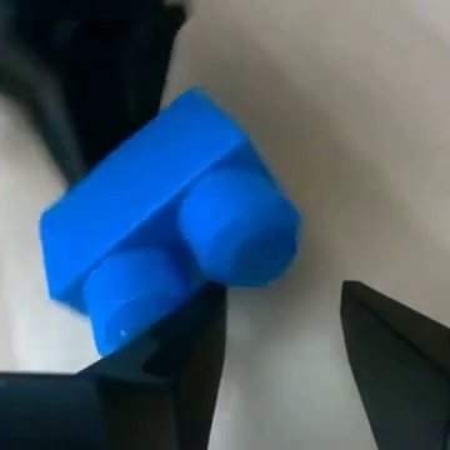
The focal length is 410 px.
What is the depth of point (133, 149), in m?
0.11
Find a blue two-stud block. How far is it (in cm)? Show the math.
Position in the image: (178, 218)
Edges: (78, 310), (260, 160)
Apparent size = sqrt((260 - 78)**2 + (310 - 160)**2) = 236 px
Physical size ~ 6.2 cm
Distance from the camera = focal length * physical size / apparent size = 410 * 6.2 / 236 = 10.8 cm
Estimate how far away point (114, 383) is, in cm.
3.8
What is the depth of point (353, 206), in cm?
14.3
